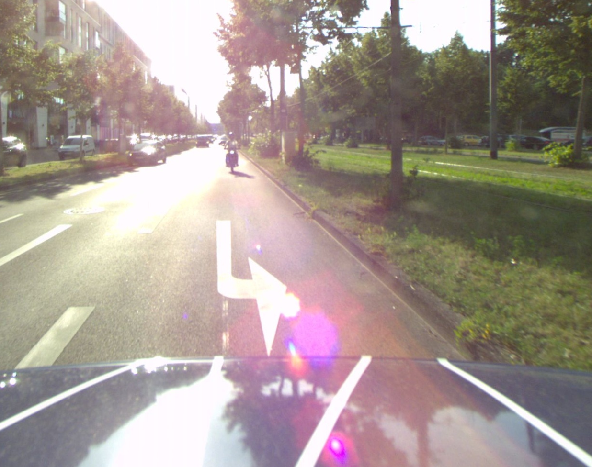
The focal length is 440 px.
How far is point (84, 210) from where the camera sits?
9701mm

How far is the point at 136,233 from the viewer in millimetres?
7555

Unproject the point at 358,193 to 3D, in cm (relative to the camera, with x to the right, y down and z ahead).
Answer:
(146, -103, 1118)

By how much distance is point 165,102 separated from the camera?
5234 centimetres

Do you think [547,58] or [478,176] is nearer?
[478,176]

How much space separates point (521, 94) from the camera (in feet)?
124

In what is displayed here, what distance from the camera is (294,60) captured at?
655 inches

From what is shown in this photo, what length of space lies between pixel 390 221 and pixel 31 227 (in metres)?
6.94

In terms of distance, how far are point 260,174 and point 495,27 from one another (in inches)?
590

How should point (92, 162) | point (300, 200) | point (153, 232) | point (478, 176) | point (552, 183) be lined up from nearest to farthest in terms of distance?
point (153, 232)
point (300, 200)
point (552, 183)
point (478, 176)
point (92, 162)

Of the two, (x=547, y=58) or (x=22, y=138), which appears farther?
(x=22, y=138)

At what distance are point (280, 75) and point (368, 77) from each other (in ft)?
60.3

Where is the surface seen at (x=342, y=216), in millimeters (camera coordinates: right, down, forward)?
(756, -341, 8059)

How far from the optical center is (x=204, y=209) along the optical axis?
997 centimetres

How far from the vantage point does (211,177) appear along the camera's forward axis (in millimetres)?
17301

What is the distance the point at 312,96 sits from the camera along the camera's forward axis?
57.1 meters

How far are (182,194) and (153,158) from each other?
44.6 feet

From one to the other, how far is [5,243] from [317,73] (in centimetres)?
5195

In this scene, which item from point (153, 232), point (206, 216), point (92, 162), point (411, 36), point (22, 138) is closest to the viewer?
point (153, 232)

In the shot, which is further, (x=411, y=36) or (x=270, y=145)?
(x=411, y=36)

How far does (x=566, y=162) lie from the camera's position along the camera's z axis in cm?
1929

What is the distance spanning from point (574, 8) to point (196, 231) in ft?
53.4

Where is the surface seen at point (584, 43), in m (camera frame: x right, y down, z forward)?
(10.08, -6.85, 16.47)
